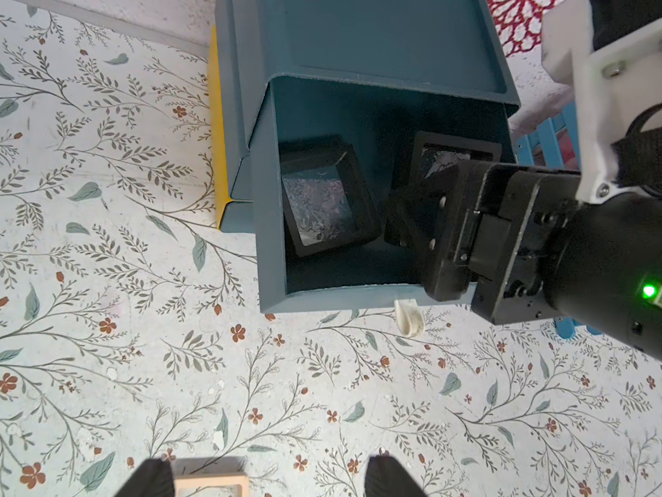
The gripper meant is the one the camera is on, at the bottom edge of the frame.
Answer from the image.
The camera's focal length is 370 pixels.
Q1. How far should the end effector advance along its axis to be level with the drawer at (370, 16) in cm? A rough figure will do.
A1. 23 centimetres.

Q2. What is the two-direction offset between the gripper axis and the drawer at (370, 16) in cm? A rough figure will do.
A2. 6 centimetres to the right, 12 centimetres up.

